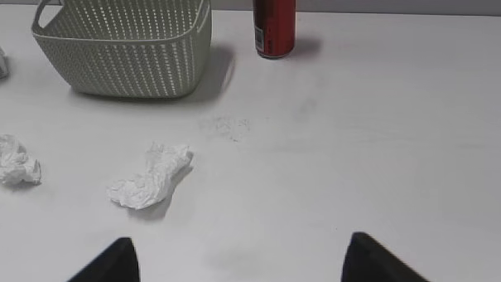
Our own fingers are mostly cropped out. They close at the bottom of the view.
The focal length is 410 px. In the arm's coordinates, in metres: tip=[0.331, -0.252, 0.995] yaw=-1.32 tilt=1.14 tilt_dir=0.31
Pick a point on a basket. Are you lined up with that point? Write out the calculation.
Basket: pixel (129, 56)
Where the gripper would land if lowered straight down: below the image
Gap right in the image: about -0.138 m
Gap up in the image: about 0.348 m
Image right, in the arm's axes = (cos(yaw), sin(yaw)) = (cos(-1.32), sin(-1.32)) = (0.248, -0.969)
Image up, in the arm's axes = (-sin(yaw), cos(yaw)) = (0.969, 0.248)
Move = gap right * image right + gap up * image up = -0.138 * (0.248, -0.969) + 0.348 * (0.969, 0.248) = (0.303, 0.220) m
Goal = tip + move = (0.331, -0.252) + (0.303, 0.220) = (0.634, -0.032) m
Length of the move = sqrt(0.303^2 + 0.220^2) = 0.374 m
Lined up (within 0.02 m)? 0.374 >= 0.02, so no
